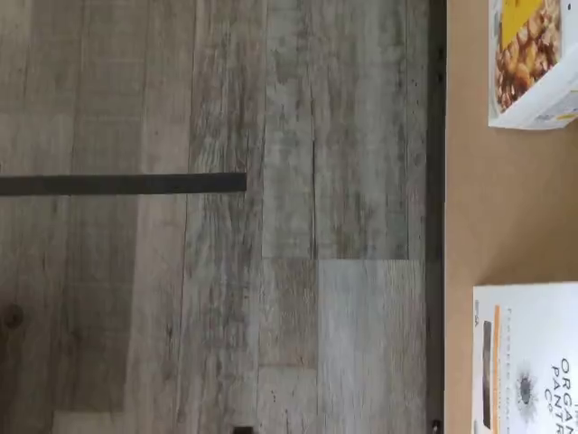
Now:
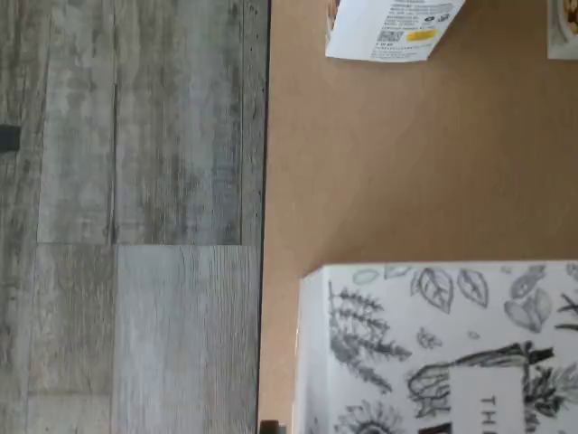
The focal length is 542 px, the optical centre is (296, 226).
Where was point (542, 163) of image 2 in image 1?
out of view
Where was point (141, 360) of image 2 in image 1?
[337, 343]
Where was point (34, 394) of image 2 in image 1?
[263, 366]
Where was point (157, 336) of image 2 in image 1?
[348, 326]
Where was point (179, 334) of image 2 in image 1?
[364, 326]
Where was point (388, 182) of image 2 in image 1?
[537, 216]
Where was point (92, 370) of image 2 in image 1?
[303, 349]
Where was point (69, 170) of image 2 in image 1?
[282, 204]
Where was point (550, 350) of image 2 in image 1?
out of view
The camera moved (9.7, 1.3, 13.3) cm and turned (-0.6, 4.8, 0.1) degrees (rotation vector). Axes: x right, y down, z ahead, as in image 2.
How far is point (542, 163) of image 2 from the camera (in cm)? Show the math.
Match in image 1: out of view, so can't triangulate
Estimated depth ≈ 30.9 cm
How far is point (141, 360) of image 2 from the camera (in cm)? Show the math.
Match in image 1: (337, 343)
Lens distortion: small
With the camera's turn undone = (337, 343) rotated by (0.6, -4.8, -0.1) degrees = (292, 337)
Parallax in x = 292 − 141 = 151 px
Pixels from centre = 292 − 296 = -4 px
Depth = (focal length × move right − pixels from centre × move ahead) / parallax = (542 × 9.7 − (-4) × 13.3) / 151 = (5257.4 − (-53.2)) / 151 = 5310.6 / 151 = 35.2 cm
